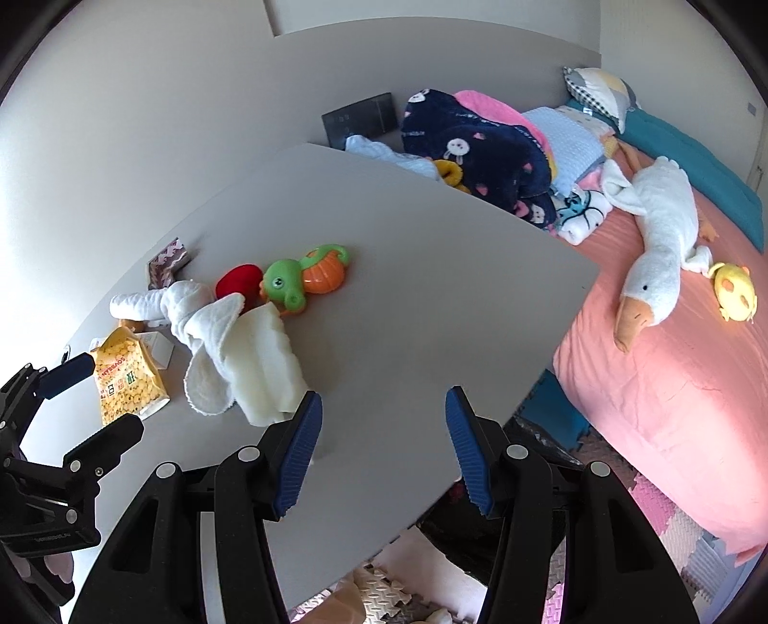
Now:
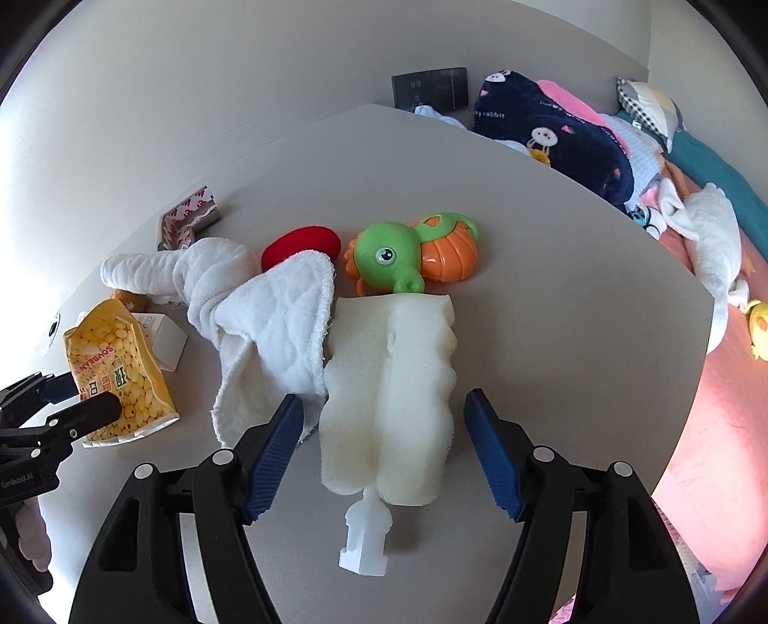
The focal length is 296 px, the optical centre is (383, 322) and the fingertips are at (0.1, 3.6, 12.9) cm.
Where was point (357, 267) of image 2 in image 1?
[265, 290]
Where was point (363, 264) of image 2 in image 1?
[266, 289]
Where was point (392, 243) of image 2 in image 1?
[282, 274]
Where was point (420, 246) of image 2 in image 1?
[301, 272]
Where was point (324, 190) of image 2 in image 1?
[258, 233]
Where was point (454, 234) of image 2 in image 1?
[323, 261]
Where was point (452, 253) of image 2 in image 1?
[321, 274]
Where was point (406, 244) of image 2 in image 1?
[291, 273]
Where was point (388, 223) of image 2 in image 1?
[283, 260]
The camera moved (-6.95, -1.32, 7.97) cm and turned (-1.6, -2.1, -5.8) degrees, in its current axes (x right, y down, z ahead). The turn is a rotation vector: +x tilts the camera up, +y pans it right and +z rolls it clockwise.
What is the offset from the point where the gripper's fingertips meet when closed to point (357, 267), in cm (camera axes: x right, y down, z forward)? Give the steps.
In image 1: (265, 290)
Lens distortion: too large to triangulate
Estimated depth ≈ 14.2 cm
Right of the camera = (x - centre x) · depth / focal length = (357 - 383) · 14.2 / 296 = -1.2 cm
Down from the camera = (y - centre y) · depth / focal length = (267 - 322) · 14.2 / 296 = -2.6 cm
Offset = (right, down, depth) - fingertips = (-1.2, -2.6, 14.2) - (0.1, 3.6, 12.9) = (-1.3, -6.2, 1.3) cm
Is that point where the fingertips would close? no
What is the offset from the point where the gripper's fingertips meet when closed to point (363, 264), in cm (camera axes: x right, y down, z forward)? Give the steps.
In image 1: (266, 289)
Lens distortion: too large to triangulate
Estimated depth ≈ 13.9 cm
Right of the camera = (x - centre x) · depth / focal length = (363 - 383) · 13.9 / 296 = -0.9 cm
Down from the camera = (y - centre y) · depth / focal length = (264 - 322) · 13.9 / 296 = -2.7 cm
Offset = (right, down, depth) - fingertips = (-0.9, -2.7, 13.9) - (0.1, 3.6, 12.9) = (-1.0, -6.3, 1.0) cm
Is that point where the fingertips would close? no
